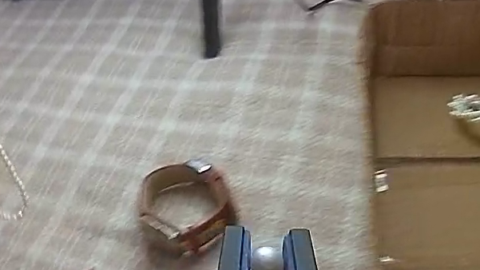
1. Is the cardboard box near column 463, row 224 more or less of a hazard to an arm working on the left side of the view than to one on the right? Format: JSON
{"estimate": "less"}
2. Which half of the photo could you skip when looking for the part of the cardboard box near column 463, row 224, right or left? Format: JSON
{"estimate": "left"}
